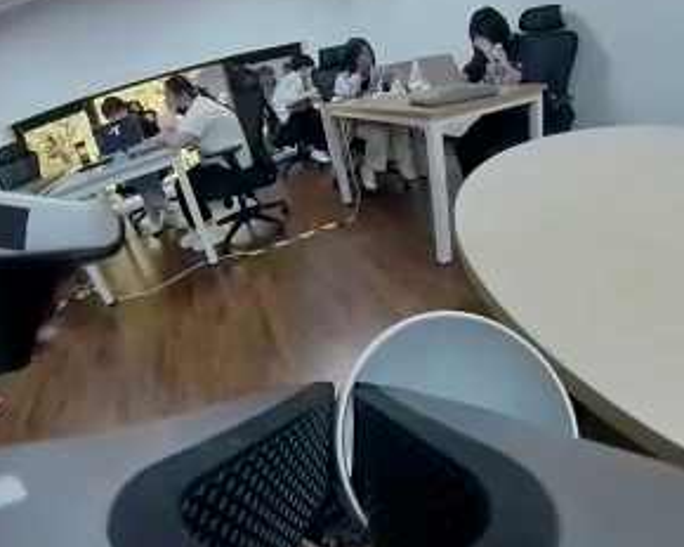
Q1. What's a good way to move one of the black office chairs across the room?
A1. Roll it by the backrest

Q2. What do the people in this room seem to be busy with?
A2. They seem to be sitting and working at desks.

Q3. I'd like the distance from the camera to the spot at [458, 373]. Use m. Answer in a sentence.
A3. Looking through the camera, the spot at [458, 373] is about 0.14 m away.

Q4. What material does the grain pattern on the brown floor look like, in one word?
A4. Wood

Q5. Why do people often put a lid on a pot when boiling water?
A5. The lid keeps the heat in, so the water boils faster.

